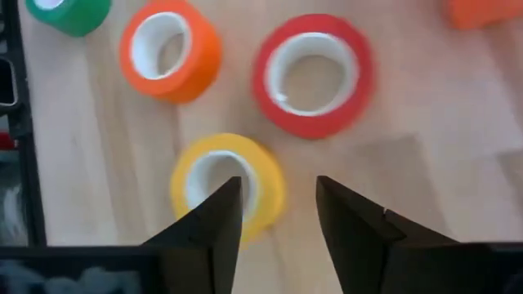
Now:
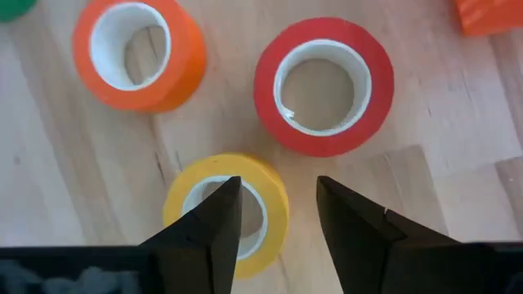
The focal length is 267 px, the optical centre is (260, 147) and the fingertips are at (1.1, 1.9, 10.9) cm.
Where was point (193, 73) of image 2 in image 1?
[207, 67]
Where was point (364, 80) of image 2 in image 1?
[348, 67]
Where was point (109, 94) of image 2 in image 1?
[139, 82]
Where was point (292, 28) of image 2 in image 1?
[284, 24]
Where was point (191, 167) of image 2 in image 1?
[196, 146]
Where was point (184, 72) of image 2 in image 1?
[198, 64]
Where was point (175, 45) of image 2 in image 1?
[193, 43]
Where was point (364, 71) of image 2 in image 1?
[348, 58]
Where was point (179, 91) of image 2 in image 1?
[194, 82]
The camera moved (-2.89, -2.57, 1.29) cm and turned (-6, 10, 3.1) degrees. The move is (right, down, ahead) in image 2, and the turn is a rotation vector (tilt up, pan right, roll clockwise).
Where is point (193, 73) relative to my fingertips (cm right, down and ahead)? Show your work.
In image 1: (207, 67)
Lens distortion: small
Without the rotation = (207, 67) rotated by (6, -10, -3.1) degrees = (148, 35)
Disparity in x = 148 − 193 = -45 px
Pixels from centre = 148 − 260 = -112 px
Depth = (focal length × move right − pixels from centre × move ahead) ÷ disparity = (267 × (-2.89) − (-112) × 1.29) ÷ (-45) = (-771.63 − (-144.48)) ÷ (-45) = -627.15 ÷ (-45) = 13.9 cm
Right of the camera = (x − centre x) × depth ÷ focal length = (193 − 260) × 13.9 ÷ 267 = -3.5 cm
Down from the camera = (y − centre y) × depth ÷ focal length = (73 − 147) × 13.9 ÷ 267 = -3.9 cm
Offset = (right, down, depth) − fingertips = (-3.5, -3.9, 13.9) − (1.1, 1.9, 10.9) = (-4.6, -5.8, 3.0) cm
If I closed now, would that point be between the fingertips? no
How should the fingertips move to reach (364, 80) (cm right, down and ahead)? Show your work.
In image 1: (348, 67)
Lens distortion: small
Without the rotation = (348, 67) rotated by (6, -10, -3.1) degrees = (296, 36)
Disparity in x = 296 − 364 = -68 px
Pixels from centre = 296 − 260 = 36 px
Depth = (focal length × move right − pixels from centre × move ahead) ÷ disparity = (267 × (-2.89) − 36 × 1.29) ÷ (-68) = (-771.63 − 46.44) ÷ (-68) = -818.07 ÷ (-68) = 12.0 cm
Right of the camera = (x − centre x) × depth ÷ focal length = (364 − 260) × 12.0 ÷ 267 = 4.7 cm
Down from the camera = (y − centre y) × depth ÷ focal length = (80 − 147) × 12.0 ÷ 267 = -3.0 cm
Offset = (right, down, depth) − fingertips = (4.7, -3.0, 12.0) − (1.1, 1.9, 10.9) = (3.6, -4.9, 1.1) cm
If I closed now, would that point be between the fingertips? no
